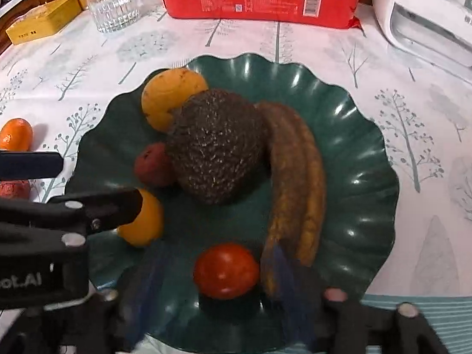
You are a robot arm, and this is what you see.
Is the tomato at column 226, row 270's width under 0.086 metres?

Yep

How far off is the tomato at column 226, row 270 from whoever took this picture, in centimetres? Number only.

13.3

